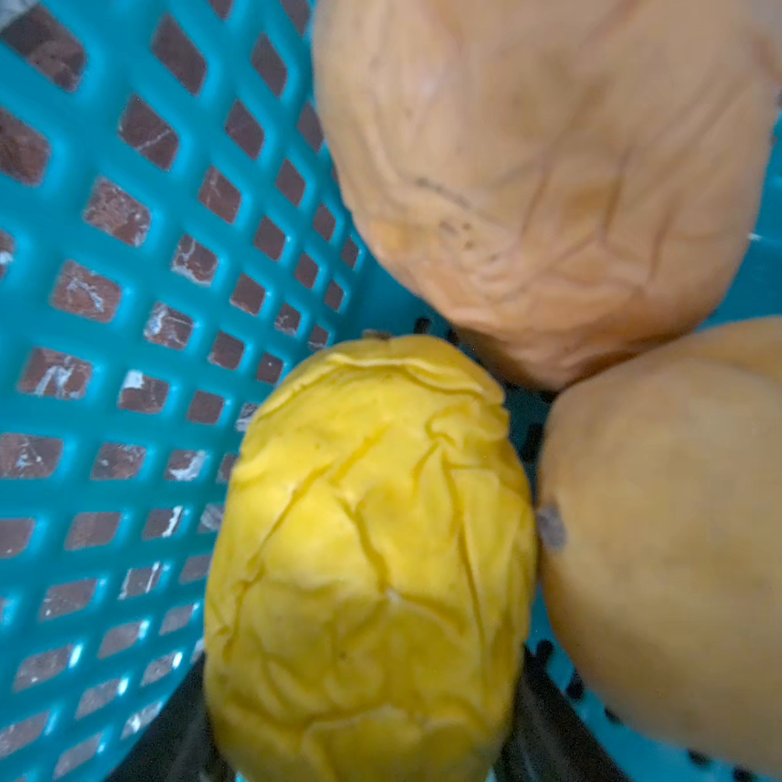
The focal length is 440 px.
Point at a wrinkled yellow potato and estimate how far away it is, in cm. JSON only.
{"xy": [374, 560], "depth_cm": 6.0}
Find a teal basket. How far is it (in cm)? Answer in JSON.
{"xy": [57, 246], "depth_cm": 5.5}
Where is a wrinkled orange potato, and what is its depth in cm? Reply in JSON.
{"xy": [548, 137], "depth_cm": 5.3}
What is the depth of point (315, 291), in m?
0.10
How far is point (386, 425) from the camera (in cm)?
6.6
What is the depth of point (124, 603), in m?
0.08
